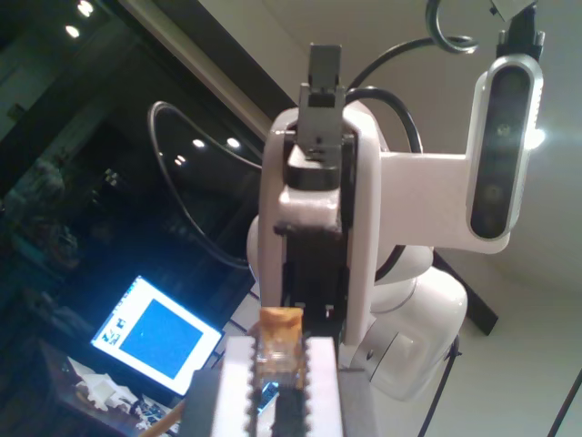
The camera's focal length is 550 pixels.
### For this image, determine the depth of the point at (x=65, y=399). Measure in m.
1.54

### I'm trying to figure out if the point at (x=167, y=361) or the point at (x=86, y=92) is closer to the camera. Which?
point at (x=167, y=361)

### I need the actual distance from the point at (x=555, y=298) to the point at (x=25, y=67), not the on-screen one. Measure in m.
3.11

### How far does the camera sit from the point at (x=160, y=227) (m)?
2.95

### Work out how far the point at (x=555, y=298) is from the camera's viewpoint. Measure in m.
3.29

### please estimate depth for the point at (x=25, y=67)
Measure in m.
2.65

### Looking at this photo, what's the depth of the point at (x=478, y=347) (m)?
3.37

